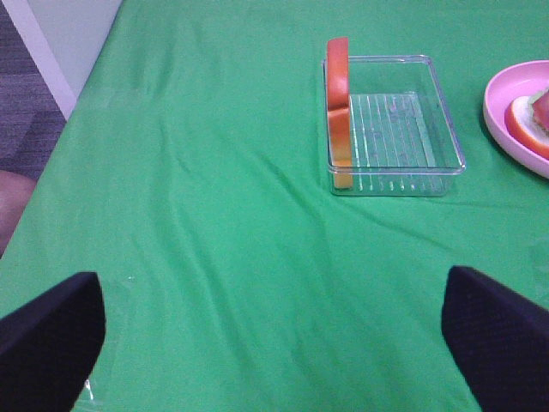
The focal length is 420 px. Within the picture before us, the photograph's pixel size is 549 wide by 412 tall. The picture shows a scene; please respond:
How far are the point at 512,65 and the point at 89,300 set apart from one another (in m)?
0.64

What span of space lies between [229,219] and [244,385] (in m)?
0.16

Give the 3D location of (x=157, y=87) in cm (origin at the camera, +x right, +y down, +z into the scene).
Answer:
(-16.0, -13.9, 58.9)

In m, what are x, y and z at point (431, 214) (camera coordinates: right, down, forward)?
(0.162, 0.028, 0.437)

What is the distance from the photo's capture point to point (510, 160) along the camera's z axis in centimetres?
48.1

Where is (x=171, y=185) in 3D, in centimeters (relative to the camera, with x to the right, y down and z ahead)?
(-11.4, -0.2, 47.4)

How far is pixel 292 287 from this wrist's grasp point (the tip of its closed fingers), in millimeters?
276

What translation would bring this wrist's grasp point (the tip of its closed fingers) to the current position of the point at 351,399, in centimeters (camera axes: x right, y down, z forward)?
(6.0, 13.2, 20.8)

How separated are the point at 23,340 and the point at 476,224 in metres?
0.43

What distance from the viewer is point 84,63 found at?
0.60 meters

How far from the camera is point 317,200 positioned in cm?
45.3

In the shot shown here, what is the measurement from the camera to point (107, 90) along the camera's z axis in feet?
1.93

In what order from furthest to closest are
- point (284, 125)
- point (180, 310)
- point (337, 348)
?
1. point (284, 125)
2. point (180, 310)
3. point (337, 348)

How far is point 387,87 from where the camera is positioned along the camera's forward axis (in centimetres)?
56.1

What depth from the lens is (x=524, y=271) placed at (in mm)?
393

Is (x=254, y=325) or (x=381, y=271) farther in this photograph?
(x=381, y=271)

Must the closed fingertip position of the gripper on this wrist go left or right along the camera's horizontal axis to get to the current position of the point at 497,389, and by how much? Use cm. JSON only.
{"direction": "right", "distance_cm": 5.1}

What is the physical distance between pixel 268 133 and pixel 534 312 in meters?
0.45

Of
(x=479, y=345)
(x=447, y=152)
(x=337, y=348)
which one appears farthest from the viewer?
(x=447, y=152)

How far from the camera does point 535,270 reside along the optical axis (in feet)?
1.29

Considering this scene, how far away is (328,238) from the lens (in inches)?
16.61

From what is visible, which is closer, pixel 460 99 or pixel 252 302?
pixel 252 302

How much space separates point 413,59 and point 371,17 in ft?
0.63

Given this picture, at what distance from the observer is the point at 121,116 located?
0.55 metres

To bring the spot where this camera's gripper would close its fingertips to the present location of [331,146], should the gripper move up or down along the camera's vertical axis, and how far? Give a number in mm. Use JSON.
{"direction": "up", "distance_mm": 72}

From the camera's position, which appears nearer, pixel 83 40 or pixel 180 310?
pixel 180 310

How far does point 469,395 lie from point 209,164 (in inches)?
13.19
